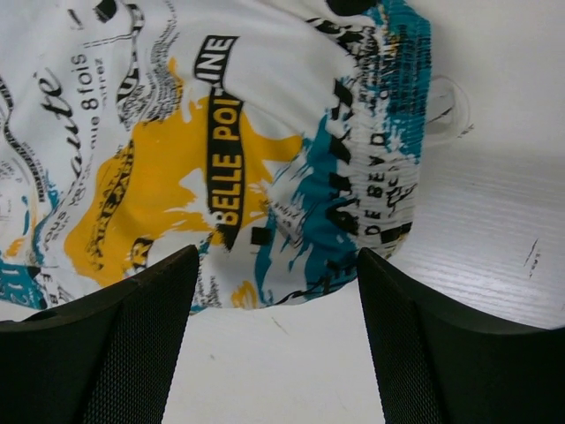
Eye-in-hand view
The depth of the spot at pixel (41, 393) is 2.5 in.
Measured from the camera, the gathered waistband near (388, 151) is 5.7 in away.
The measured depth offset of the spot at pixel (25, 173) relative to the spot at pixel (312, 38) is 5.2 in.
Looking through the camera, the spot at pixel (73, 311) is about 3.3 in away.
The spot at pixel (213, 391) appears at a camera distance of 11.7 in.
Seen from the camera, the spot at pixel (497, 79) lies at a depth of 6.7 in.
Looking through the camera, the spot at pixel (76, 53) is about 9.2 in away.
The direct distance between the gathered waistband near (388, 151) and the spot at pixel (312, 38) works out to 2.2 in.
